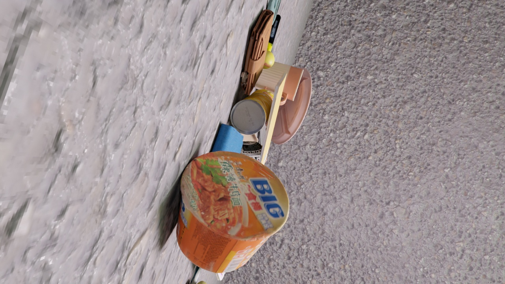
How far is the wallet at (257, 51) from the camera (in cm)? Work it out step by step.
Opposite edges: (265, 9), (247, 95)
Physical size ≈ 16.5 cm
Size in the image = √((265 − 247)² + (95 − 9)²) = 88 px
Focal length ≈ 360 px
Depth = focal length × physical size ÷ size in the image = 360 × 16.5 ÷ 88 = 67.5 cm
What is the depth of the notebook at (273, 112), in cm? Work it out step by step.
Opposite edges: (283, 73), (261, 163)
Physical size ≈ 19.7 cm
Size in the image = √((283 − 261)² + (163 − 73)²) = 93 px
Depth = focal length × physical size ÷ size in the image = 360 × 19.7 ÷ 93 = 76.3 cm
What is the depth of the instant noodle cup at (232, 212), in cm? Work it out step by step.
Opposite edges: (225, 151), (225, 272)
Physical size ≈ 17.2 cm
Size in the image = 272 − 151 = 121 px
Depth = focal length × physical size ÷ size in the image = 360 × 17.2 ÷ 121 = 51.2 cm
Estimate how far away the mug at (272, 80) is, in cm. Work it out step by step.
Opposite edges: (261, 73), (298, 85)
Physical size ≈ 10.0 cm
Size in the image = √((298 − 261)² + (85 − 73)²) = 39 px
Depth = focal length × physical size ÷ size in the image = 360 × 10.0 ÷ 39 = 92.3 cm
